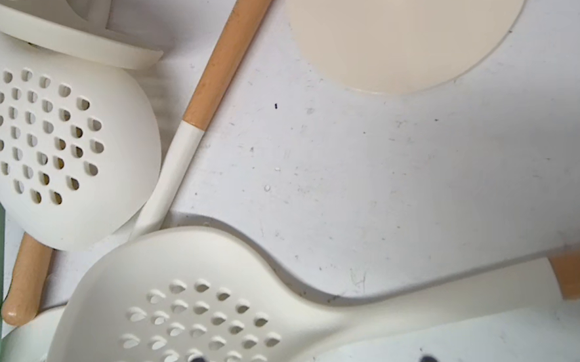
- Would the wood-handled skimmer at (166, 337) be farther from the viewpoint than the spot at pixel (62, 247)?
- no
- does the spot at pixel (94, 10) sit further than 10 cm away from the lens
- yes
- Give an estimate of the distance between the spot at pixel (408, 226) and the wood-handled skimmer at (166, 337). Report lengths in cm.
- The distance from the spot at pixel (408, 226) to the wood-handled skimmer at (166, 337) is 13.3 cm.
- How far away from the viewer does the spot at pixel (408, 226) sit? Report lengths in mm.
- The z-distance from the camera to the spot at pixel (408, 226) is 223 mm.
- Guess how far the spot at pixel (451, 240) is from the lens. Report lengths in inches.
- The spot at pixel (451, 240) lies at roughly 8.5 in from the camera.
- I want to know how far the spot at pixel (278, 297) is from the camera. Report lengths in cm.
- In camera coordinates, the spot at pixel (278, 297) has a depth of 23.7 cm.
